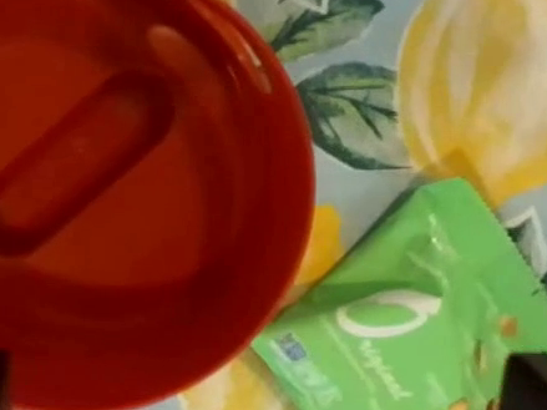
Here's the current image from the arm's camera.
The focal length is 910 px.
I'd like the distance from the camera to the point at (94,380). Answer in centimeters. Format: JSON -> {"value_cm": 26.0}
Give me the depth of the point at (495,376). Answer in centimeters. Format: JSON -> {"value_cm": 32.4}
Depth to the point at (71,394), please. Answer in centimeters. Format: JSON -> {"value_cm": 25.3}
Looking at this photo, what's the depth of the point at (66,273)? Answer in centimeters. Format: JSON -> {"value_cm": 28.9}
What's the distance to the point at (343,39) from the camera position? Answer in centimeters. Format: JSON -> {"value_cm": 30.4}
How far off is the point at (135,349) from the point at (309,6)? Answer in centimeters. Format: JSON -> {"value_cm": 12.1}
